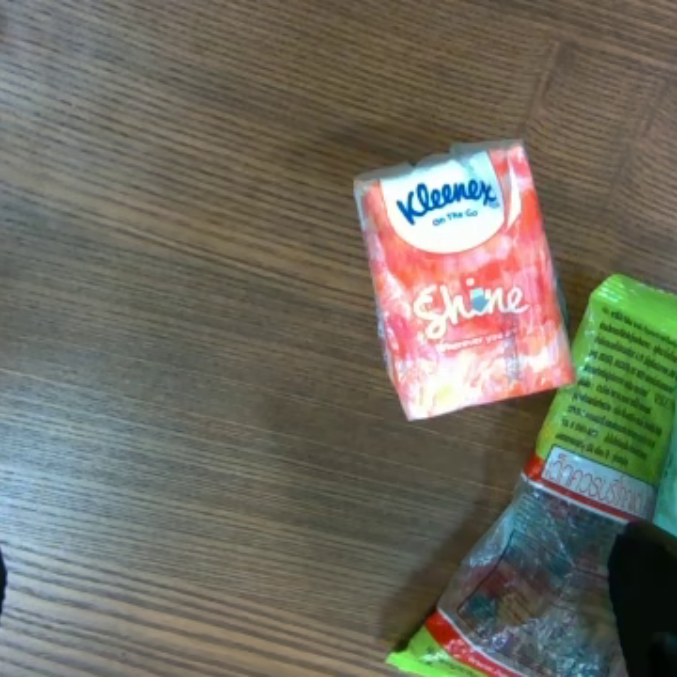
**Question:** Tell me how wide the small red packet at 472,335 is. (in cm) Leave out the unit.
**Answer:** 5.0

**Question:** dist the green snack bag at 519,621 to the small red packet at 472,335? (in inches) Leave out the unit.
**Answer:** 4.3

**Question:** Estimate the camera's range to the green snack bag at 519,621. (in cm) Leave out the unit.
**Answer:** 21.5

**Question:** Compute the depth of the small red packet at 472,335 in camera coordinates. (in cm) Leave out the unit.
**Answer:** 18.0

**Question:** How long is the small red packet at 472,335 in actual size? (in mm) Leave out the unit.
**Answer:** 74

